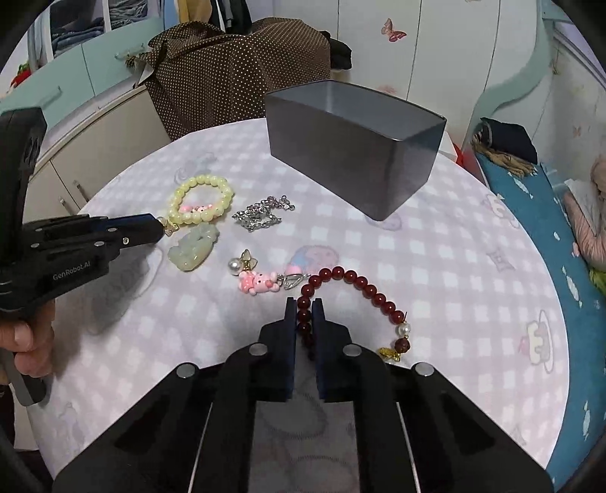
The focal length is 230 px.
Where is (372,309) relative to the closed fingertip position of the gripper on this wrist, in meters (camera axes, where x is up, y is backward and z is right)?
(0.000, 0.000, 0.039)

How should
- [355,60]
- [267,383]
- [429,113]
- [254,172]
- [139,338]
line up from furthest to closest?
[355,60], [254,172], [429,113], [139,338], [267,383]

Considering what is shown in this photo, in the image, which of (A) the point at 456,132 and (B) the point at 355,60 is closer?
(B) the point at 355,60

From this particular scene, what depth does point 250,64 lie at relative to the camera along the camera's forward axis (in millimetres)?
444

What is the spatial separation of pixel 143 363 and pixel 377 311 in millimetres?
150

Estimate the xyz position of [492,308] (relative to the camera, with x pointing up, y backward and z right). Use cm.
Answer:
(-4.3, -12.0, 13.3)

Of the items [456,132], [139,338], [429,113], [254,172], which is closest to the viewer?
[139,338]

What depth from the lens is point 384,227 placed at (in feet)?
0.550

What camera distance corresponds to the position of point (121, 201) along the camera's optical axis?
20.7cm

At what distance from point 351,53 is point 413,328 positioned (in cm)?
121.5

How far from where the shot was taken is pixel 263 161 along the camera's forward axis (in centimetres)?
22.7

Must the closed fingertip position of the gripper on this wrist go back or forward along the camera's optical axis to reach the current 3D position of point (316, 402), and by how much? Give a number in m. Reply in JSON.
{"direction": "back", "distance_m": 0.030}

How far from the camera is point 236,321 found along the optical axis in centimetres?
12.8

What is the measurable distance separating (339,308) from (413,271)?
58mm

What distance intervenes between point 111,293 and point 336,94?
11.46 inches

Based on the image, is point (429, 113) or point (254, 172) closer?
point (429, 113)

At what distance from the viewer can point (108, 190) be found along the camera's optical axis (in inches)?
8.91

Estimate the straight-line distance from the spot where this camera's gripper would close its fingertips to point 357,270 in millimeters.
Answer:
43

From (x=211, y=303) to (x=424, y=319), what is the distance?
131mm

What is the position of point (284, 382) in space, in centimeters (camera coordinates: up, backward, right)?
(-4.1, -6.2, -0.6)

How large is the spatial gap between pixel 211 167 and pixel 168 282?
5.42 inches

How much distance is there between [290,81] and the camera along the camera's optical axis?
1.918 feet

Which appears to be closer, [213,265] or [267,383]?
[267,383]

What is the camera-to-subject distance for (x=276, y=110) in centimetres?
18.4

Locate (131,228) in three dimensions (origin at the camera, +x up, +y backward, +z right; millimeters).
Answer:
(14, -138, -125)

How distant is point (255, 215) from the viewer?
0.584 feet

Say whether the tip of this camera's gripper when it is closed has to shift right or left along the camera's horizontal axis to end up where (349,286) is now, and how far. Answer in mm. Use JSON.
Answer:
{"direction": "right", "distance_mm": 27}
